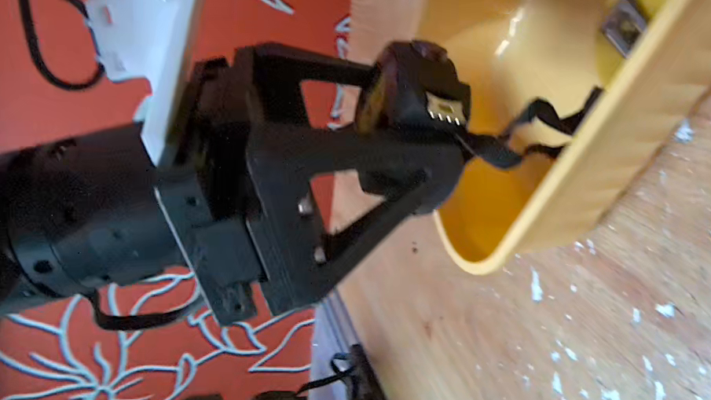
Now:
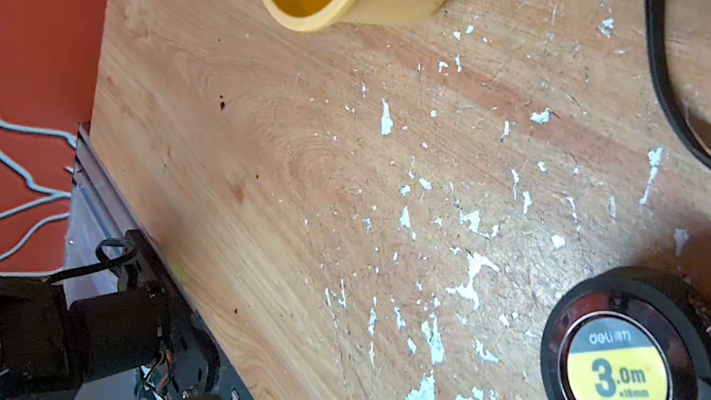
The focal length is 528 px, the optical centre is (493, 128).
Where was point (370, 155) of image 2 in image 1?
[525, 317]
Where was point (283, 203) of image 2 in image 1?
[461, 346]
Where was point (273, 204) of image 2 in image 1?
[453, 345]
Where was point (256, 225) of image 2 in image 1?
[441, 361]
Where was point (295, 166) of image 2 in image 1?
[468, 315]
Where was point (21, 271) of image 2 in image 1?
[282, 367]
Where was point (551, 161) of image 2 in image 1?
[678, 356]
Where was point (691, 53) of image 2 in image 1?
out of view
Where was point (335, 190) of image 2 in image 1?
[500, 343]
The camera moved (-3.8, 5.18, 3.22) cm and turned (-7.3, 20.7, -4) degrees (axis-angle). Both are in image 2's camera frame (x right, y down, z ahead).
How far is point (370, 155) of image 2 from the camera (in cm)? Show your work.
Same point in image 1: (525, 317)
Lens distortion: small, but non-square pixels can throw off triangulation
Depth by eye: about 30.0 cm
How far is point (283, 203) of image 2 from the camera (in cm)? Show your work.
Same point in image 1: (461, 346)
Lens distortion: small, but non-square pixels can throw off triangulation
Depth by eye: about 35.7 cm
